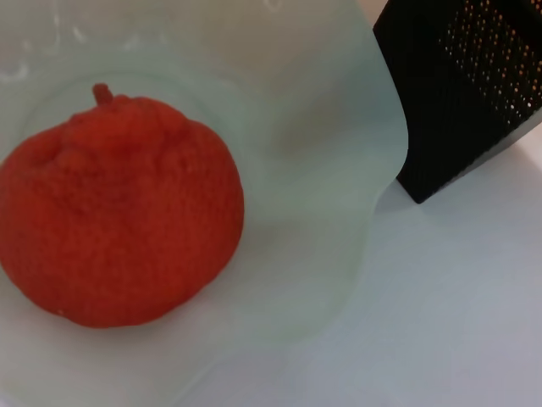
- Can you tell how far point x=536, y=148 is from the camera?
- 28.1 cm.
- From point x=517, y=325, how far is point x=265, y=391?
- 12.1 cm.
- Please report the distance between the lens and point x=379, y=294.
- 23.0 cm.
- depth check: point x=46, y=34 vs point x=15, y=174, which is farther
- Point x=46, y=34.
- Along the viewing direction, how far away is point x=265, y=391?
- 20.5 cm.
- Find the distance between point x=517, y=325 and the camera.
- 23.7 cm.
